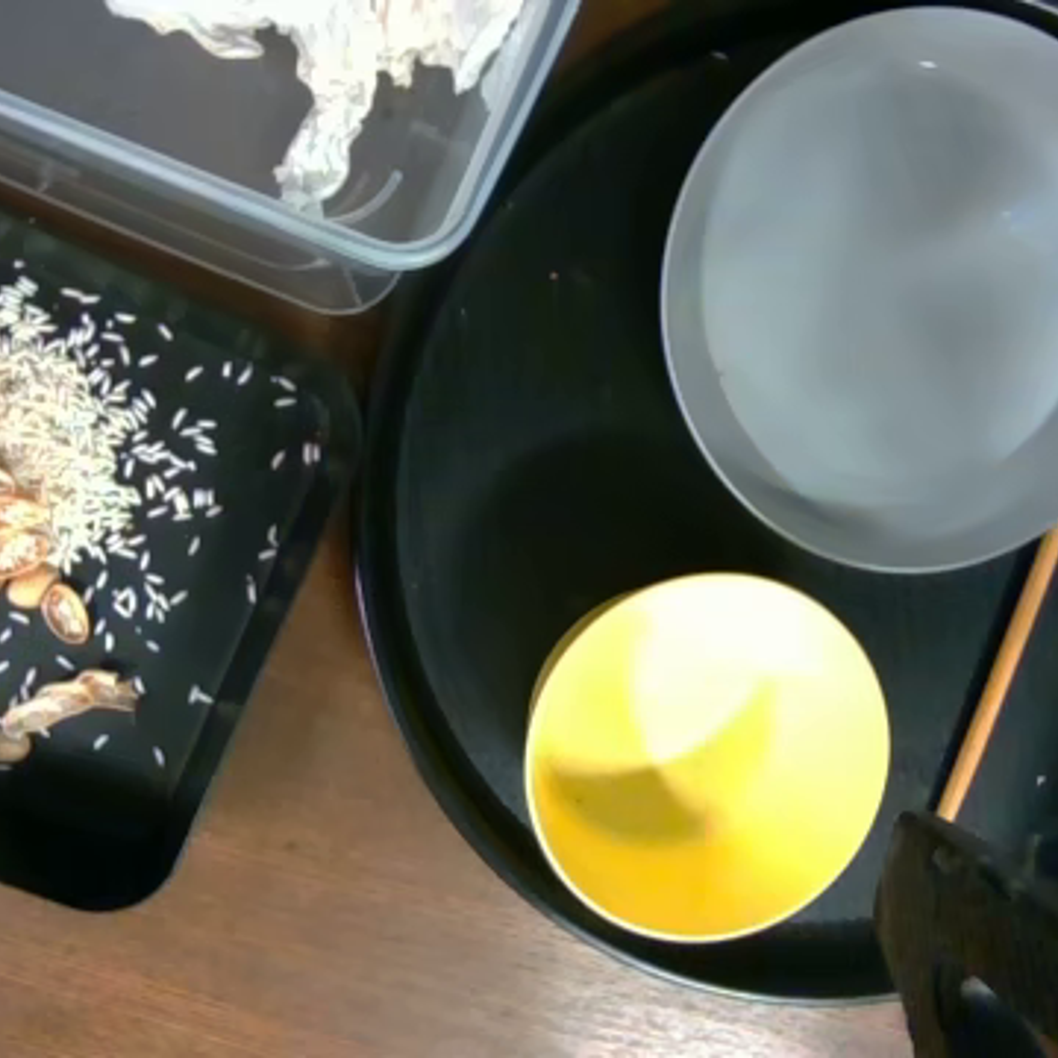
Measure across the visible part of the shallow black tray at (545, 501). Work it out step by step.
True span ≈ 33.8 cm
Opposite edges: (564, 81), (806, 999)
Span in pixels = √((806 - 564)² + (999 - 81)²) = 949 px
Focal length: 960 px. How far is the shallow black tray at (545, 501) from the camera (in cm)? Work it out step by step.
Distance from the camera = focal length × true span / span in pixels = 960 × 33.8 / 949 = 34.2 cm
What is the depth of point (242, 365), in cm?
31.5
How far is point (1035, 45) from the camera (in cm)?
31.8
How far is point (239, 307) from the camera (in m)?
0.314
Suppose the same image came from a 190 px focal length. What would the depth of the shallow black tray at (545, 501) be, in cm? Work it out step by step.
Distance from the camera = focal length × true span / span in pixels = 190 × 33.8 / 949 = 6.8 cm
